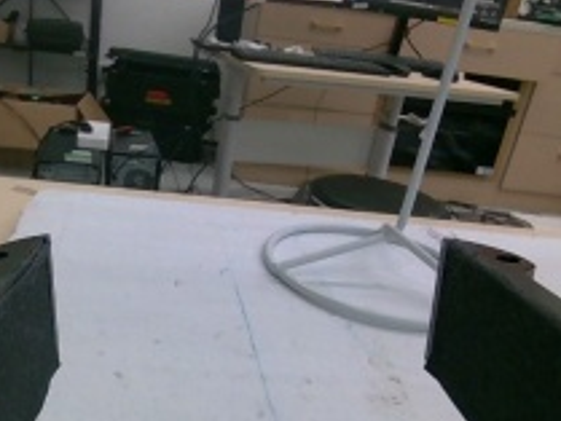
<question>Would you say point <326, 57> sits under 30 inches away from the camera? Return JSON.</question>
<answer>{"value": false}</answer>
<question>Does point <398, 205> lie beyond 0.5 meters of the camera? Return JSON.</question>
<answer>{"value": true}</answer>
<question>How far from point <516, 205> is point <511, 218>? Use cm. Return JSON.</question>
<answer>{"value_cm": 27.4}</answer>
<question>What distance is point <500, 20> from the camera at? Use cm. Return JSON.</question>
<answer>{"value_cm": 205.4}</answer>
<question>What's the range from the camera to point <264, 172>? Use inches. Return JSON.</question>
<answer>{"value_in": 104.5}</answer>
